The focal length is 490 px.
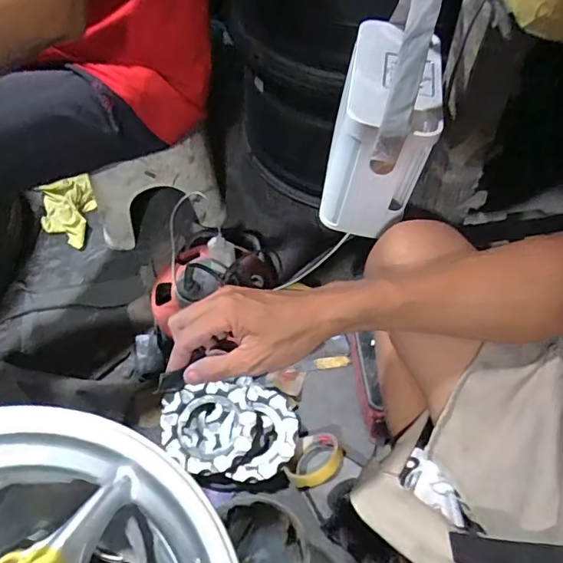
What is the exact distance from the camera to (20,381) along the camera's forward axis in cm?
72.6

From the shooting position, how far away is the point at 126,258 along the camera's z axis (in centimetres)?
96.1

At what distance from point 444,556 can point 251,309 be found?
267mm

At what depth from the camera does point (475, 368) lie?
452 millimetres

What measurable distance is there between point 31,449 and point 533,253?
0.48 meters

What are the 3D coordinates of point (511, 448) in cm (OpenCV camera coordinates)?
(19.3, 14.0, 41.5)

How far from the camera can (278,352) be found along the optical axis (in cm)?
40.7

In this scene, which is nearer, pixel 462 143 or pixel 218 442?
pixel 462 143

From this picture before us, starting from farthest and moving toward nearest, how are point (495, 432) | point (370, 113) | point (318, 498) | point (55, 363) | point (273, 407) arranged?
point (55, 363), point (273, 407), point (318, 498), point (370, 113), point (495, 432)

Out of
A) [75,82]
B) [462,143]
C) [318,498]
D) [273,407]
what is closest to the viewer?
[462,143]

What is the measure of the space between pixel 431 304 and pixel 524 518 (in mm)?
180

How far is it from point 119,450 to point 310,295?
0.761ft

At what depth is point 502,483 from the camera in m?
0.41

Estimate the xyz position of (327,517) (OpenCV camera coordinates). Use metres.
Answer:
(0.061, 0.317, 0.663)

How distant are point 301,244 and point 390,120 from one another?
20.15 inches

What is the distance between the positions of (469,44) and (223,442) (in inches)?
23.60

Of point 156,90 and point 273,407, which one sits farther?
point 273,407

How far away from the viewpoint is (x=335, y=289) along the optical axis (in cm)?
41.8

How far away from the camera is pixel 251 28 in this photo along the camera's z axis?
0.74 m

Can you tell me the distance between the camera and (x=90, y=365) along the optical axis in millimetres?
850

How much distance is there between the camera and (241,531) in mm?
649

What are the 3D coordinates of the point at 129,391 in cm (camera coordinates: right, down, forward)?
(-24.2, 17.5, 78.4)
